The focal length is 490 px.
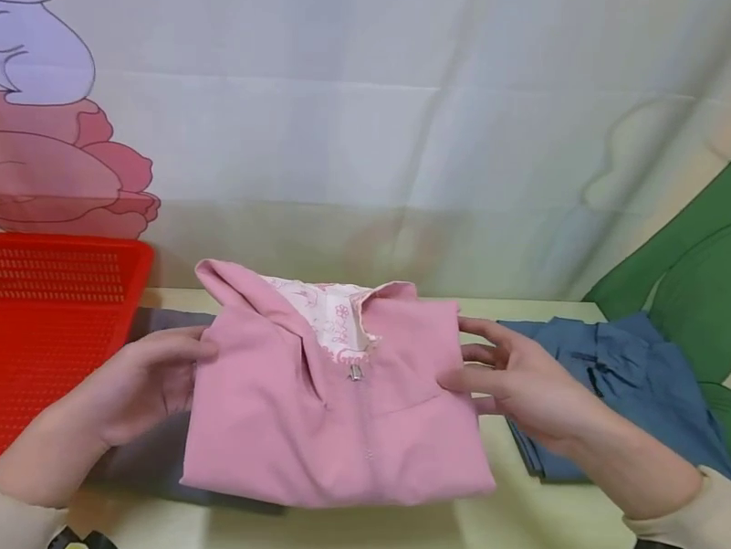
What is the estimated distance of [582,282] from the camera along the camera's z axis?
77.7 cm

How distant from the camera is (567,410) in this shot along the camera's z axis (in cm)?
35.5

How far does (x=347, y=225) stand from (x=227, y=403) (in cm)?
34.0

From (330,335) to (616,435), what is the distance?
23.1 cm

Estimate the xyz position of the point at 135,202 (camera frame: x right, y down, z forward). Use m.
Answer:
(-0.269, -0.095, 0.548)

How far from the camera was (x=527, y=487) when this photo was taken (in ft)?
1.752

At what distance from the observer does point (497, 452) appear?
0.567 m

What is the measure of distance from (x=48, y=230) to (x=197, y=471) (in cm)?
41.3

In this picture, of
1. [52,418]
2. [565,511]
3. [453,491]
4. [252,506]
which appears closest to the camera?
[52,418]

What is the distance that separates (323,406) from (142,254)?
1.043 feet

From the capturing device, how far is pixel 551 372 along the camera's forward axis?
0.382 meters

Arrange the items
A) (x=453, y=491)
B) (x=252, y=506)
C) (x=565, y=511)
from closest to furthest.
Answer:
(x=453, y=491) < (x=252, y=506) < (x=565, y=511)

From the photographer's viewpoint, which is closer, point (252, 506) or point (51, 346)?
point (252, 506)

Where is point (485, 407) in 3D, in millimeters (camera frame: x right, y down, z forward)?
(101, 127, 429)

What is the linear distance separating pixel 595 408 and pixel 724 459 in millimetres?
353

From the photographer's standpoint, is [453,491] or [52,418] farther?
[453,491]

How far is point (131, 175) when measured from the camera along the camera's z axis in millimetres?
523

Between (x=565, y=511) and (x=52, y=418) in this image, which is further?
(x=565, y=511)

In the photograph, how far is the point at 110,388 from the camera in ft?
1.044

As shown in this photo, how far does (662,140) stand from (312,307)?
0.455 meters

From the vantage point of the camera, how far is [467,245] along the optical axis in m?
0.688

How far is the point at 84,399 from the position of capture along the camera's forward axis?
316mm

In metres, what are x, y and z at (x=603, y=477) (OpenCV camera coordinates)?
(0.163, 0.156, 0.352)
